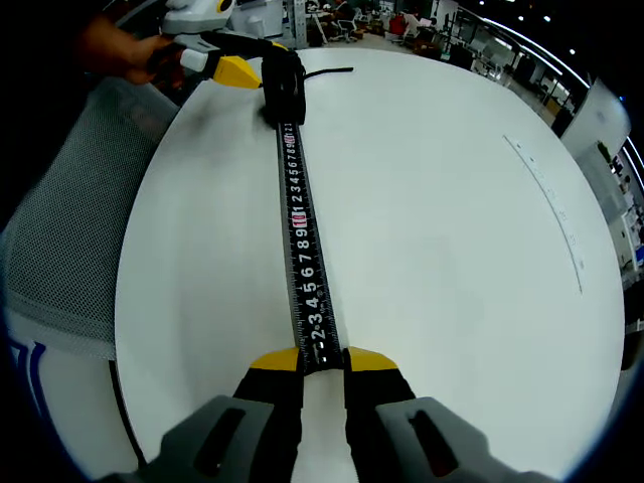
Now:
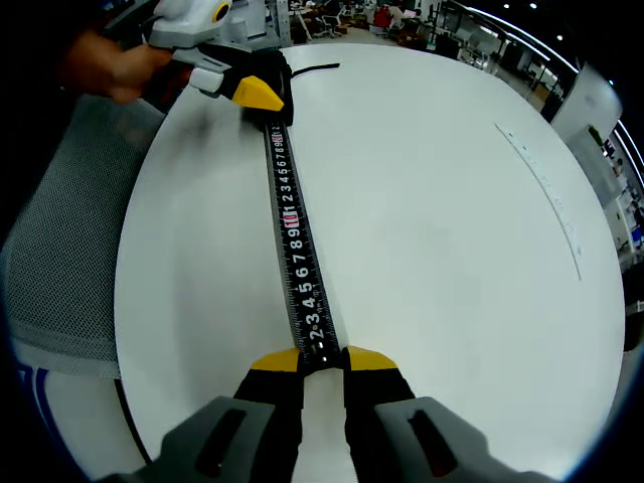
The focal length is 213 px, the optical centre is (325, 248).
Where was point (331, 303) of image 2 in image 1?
[334, 304]
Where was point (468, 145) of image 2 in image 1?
[477, 157]
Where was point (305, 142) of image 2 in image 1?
[316, 145]
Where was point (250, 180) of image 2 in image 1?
[260, 177]
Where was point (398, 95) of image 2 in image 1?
[412, 103]
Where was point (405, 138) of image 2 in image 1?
[415, 146]
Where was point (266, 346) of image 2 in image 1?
[265, 343]
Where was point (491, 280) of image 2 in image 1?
[492, 292]
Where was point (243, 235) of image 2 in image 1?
[250, 232]
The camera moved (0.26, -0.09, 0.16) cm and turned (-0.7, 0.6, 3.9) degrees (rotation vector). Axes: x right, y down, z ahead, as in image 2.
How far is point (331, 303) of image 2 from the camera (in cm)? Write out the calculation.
In image 1: (334, 304)
Lens distortion: small
Corrected for the turn = (334, 304) rotated by (0.7, -0.6, -3.9) degrees = (335, 301)
Disparity in x = 335 − 331 = 4 px, too small to triangulate
Estimated depth ≈ 13.6 cm
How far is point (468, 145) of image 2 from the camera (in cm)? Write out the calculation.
In image 1: (477, 157)
Lens distortion: too large to triangulate
Estimated depth ≈ 20.2 cm
